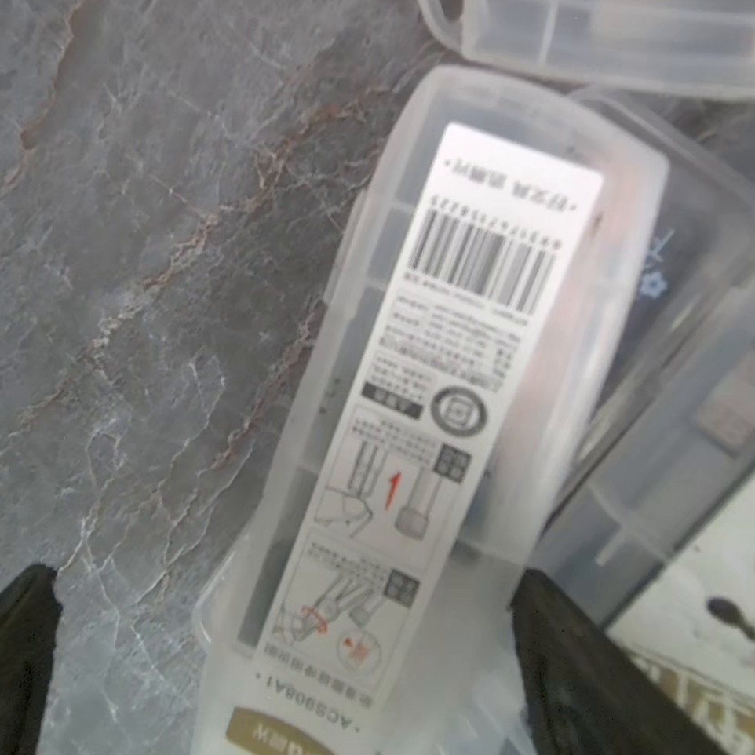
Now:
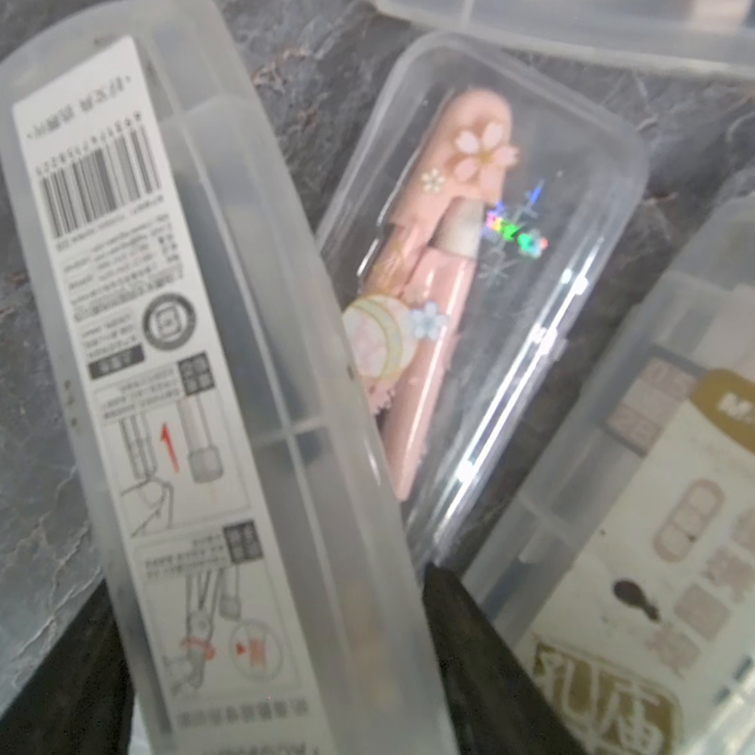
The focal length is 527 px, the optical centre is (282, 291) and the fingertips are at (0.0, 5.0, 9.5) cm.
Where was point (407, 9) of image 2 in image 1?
[489, 56]
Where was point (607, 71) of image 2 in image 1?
[672, 97]
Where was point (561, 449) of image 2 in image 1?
[639, 441]
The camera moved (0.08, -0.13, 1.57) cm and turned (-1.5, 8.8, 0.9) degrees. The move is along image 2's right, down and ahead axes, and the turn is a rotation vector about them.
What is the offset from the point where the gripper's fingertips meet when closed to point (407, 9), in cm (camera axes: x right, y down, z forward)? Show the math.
Same point in image 1: (489, 56)
Lens distortion: small
Without the rotation = (489, 56) rotated by (1.5, -8.8, -0.9) degrees = (398, 48)
Disparity in y = 48 - 9 = 39 px
Pixels from centre = 48 - 291 = -243 px
Depth = (focal length × move down - pixels from centre × move ahead) / disparity = (527 × (-0.13) - (-243) × 1.57) / 39 = (-68.51 - (-381.51)) / 39 = 313 / 39 = 8.0 cm
Right of the camera ≈ 1.9 cm
Down from the camera ≈ -4.0 cm
Offset = (right, down, depth) - fingertips = (1.9, -4.0, 8.0) - (0.0, 5.0, 9.5) = (1.9, -9.0, -1.5) cm
Between the fingers? no
